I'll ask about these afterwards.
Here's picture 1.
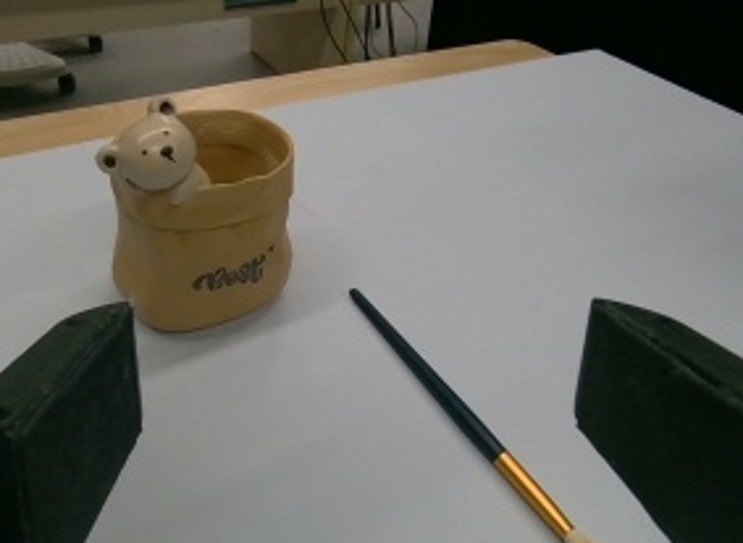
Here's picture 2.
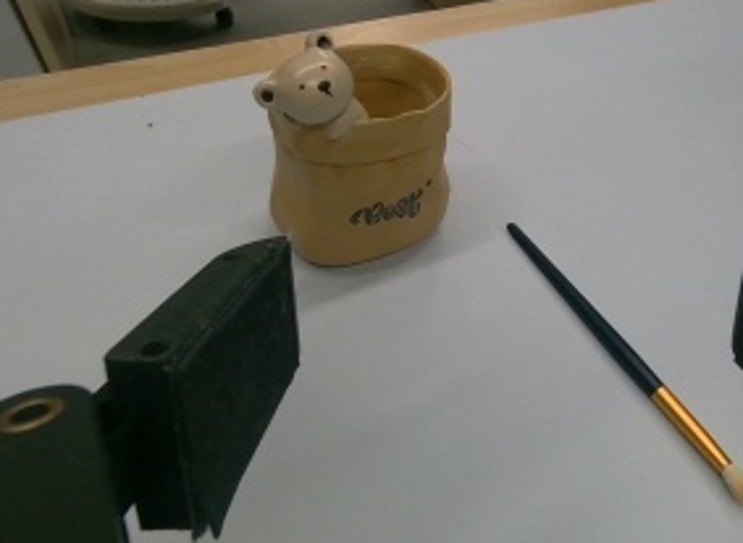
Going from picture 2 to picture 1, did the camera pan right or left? Right.
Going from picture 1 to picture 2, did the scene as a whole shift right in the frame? Yes.
